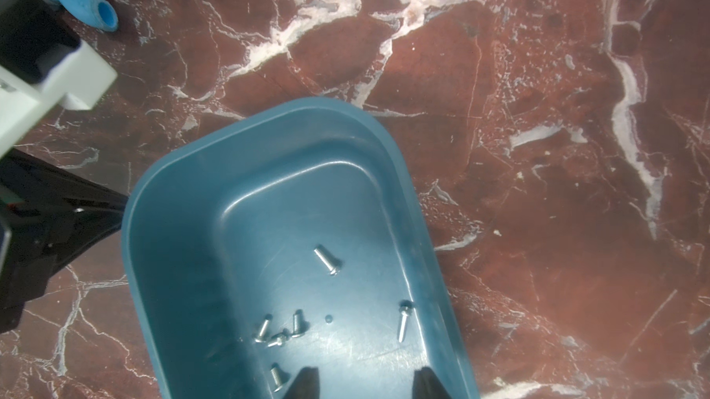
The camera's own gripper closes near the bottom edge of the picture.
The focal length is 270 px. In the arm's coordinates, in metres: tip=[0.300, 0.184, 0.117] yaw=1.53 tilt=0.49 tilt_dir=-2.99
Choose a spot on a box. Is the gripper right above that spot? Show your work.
Box: at (131, 225)
Going straight down, the gripper lands at: (380, 305)
Error right in the image ≈ -0.137 m
Error up in the image ≈ 0.052 m
Image right, in the arm's axes = (cos(yaw), sin(yaw)) = (cos(1.53), sin(1.53)) = (0.041, 0.999)
Image up, in the arm's axes = (-sin(yaw), cos(yaw)) = (-0.999, 0.041)
Move = error right × image right + error up × image up = -0.137 × (0.041, 0.999) + 0.052 × (-0.999, 0.041) = (-0.058, -0.135) m
Target = tip + move = (0.300, 0.184) + (-0.058, -0.135) = (0.242, 0.049) m
Length of the move = √((-0.058)² + (-0.135)²) = 0.147 m
Lined up (within 0.02 m)? 0.147 ≥ 0.02, so no
